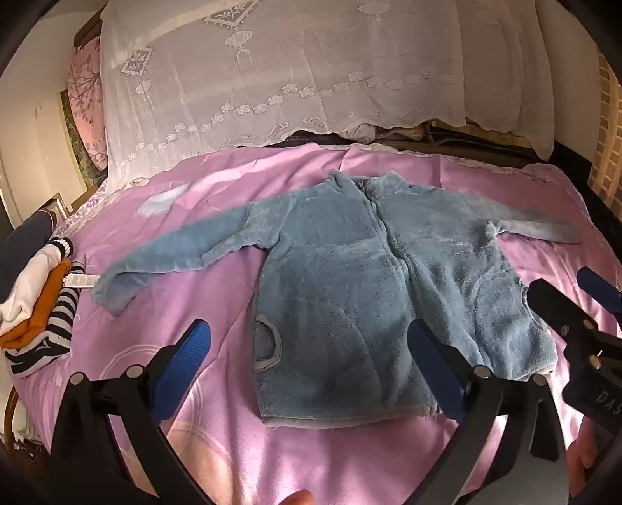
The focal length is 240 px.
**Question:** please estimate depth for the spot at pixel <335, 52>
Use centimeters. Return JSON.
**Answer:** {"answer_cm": 53.0}

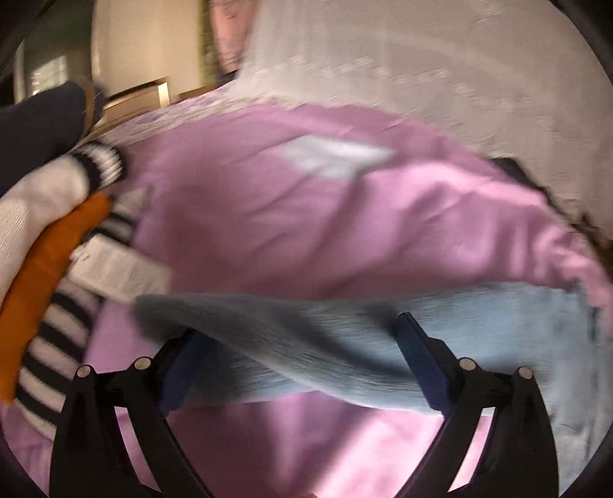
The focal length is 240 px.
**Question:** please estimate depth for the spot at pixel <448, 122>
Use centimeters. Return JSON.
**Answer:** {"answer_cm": 43.7}

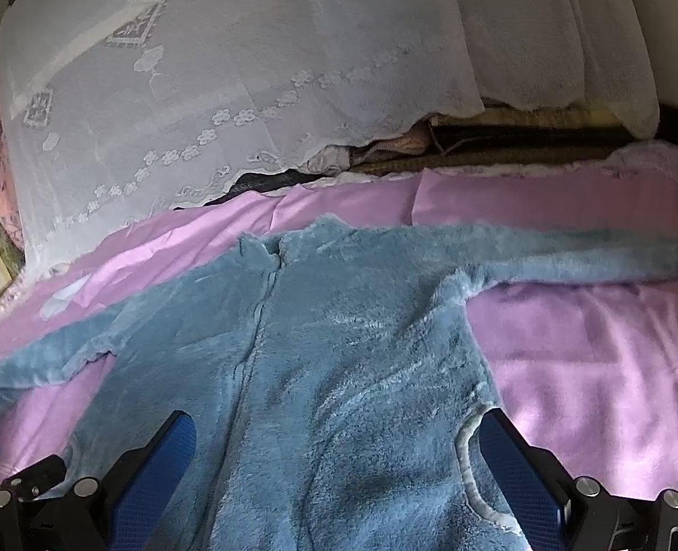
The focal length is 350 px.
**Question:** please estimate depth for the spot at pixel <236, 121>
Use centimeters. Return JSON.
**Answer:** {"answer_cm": 74.2}

